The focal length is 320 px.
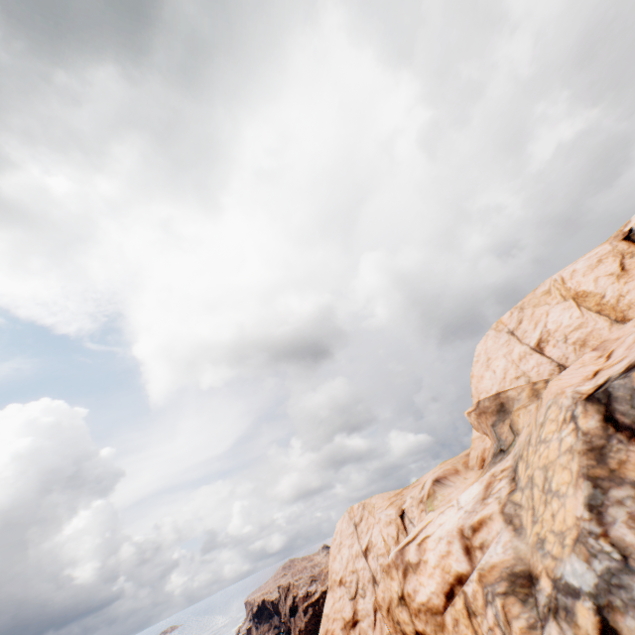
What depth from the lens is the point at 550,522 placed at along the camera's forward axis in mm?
12180

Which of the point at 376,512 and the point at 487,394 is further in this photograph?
the point at 376,512

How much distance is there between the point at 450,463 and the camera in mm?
37969

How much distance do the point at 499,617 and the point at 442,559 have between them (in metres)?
4.37

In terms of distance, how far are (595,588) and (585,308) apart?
26.1 m

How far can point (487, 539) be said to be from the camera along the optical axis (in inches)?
595

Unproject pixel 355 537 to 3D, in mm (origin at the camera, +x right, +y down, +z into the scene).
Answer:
(6083, 34999, 50562)

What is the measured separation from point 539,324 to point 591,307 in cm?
737

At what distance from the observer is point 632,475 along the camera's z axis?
1045cm

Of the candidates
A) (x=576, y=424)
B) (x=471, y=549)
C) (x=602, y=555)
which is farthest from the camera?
(x=471, y=549)

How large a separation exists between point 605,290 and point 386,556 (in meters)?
40.9

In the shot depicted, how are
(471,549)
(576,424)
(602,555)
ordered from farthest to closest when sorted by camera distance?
(471,549) → (576,424) → (602,555)

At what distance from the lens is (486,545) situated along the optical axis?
15086mm

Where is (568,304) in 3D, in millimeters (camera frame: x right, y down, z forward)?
(24683, -1320, 31281)

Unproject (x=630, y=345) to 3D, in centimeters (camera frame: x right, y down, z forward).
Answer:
(1305, 118, 1323)

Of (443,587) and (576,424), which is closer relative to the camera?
(576,424)

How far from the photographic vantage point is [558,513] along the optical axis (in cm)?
1187

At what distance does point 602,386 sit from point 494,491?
7929mm

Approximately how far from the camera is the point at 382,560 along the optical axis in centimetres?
4338

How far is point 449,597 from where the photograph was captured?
617 inches

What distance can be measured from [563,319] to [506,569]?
88.1ft

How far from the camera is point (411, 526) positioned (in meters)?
37.9

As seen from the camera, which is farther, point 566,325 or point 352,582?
point 352,582
